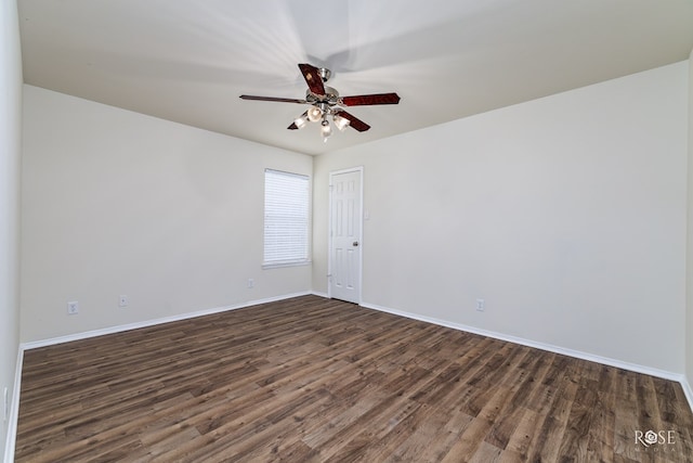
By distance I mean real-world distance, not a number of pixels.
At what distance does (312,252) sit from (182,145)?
8.74 ft

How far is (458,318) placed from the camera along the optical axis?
3.71 m

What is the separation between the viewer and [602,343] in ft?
9.12

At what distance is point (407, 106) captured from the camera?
331 cm

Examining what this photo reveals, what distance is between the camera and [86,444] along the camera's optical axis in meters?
1.70

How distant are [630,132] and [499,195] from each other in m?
1.16

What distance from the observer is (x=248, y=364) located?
269 centimetres

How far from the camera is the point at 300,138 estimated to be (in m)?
4.41

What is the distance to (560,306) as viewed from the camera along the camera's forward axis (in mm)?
3002

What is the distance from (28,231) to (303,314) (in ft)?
9.89

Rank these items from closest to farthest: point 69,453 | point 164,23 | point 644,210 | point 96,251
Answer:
point 69,453 < point 164,23 < point 644,210 < point 96,251

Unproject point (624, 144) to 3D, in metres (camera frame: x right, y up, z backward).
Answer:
(2.44, 0.76, -2.68)

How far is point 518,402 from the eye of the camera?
7.06ft

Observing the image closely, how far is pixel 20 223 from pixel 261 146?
114 inches

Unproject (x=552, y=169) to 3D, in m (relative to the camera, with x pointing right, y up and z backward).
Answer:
(2.06, 0.62, -3.05)

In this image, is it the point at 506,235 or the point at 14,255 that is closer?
the point at 14,255

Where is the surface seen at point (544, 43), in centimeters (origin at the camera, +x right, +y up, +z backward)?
(142, 135, -219)

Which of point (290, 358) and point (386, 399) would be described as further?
point (290, 358)

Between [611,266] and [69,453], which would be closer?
[69,453]

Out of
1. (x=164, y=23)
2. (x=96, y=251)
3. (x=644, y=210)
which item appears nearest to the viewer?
(x=164, y=23)

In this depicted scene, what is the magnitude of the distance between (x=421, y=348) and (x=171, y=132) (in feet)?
12.8

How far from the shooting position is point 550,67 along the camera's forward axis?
2518 mm

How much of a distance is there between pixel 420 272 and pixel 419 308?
48 cm
